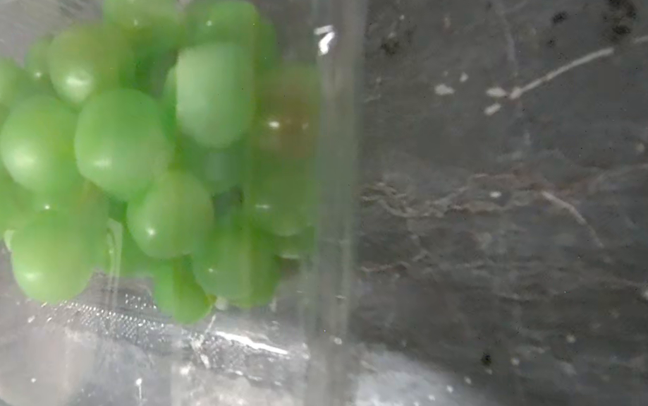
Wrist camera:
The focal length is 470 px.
Depth to pixel (508, 31), please.
A. 12.5 cm
B. 21.4 cm
Answer:
A. 12.5 cm
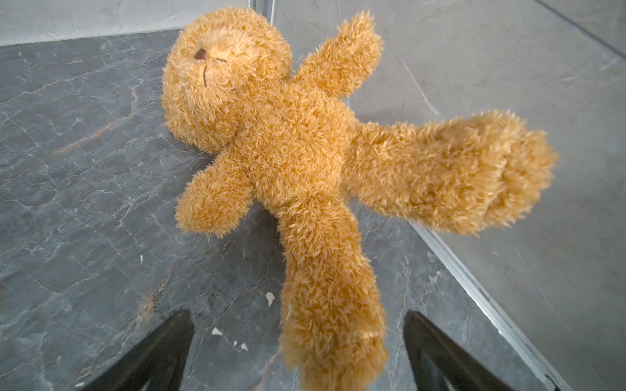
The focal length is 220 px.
Depth to pixel (559, 226), please.
A. 20.9 cm
B. 3.3 cm
C. 6.1 cm
D. 11.3 cm
Answer:
A. 20.9 cm
